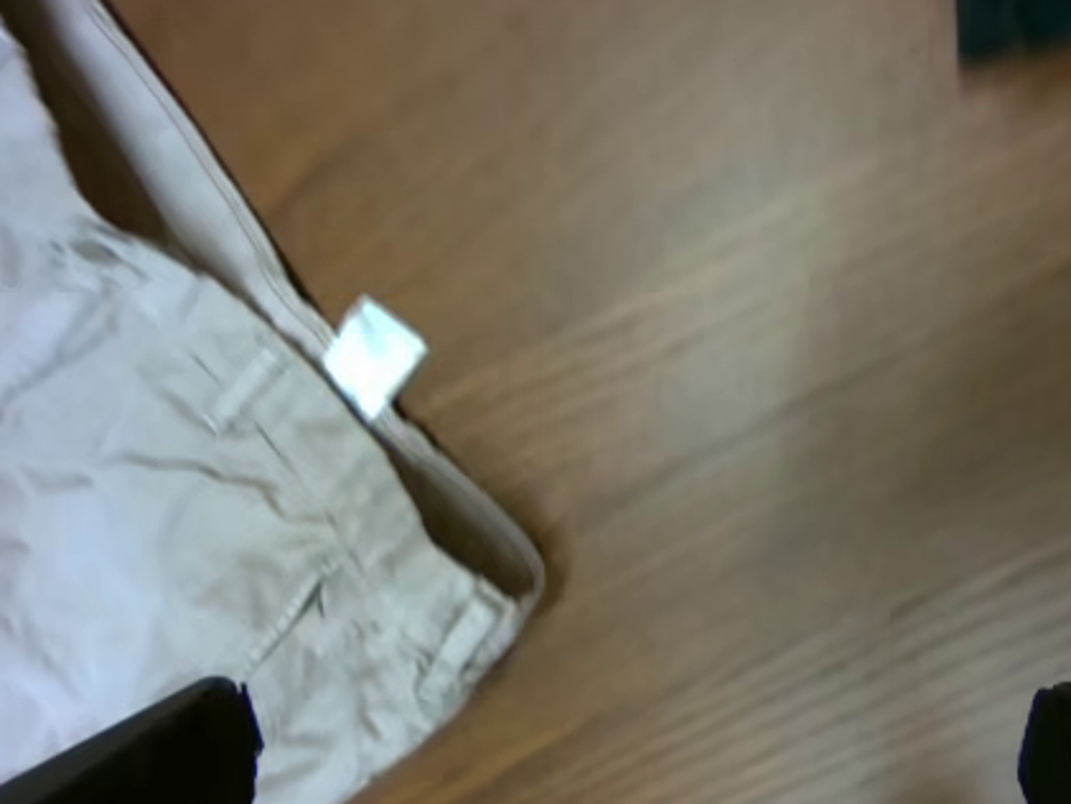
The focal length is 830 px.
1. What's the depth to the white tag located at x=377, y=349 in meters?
0.373 metres
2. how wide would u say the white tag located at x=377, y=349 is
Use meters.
0.037 metres
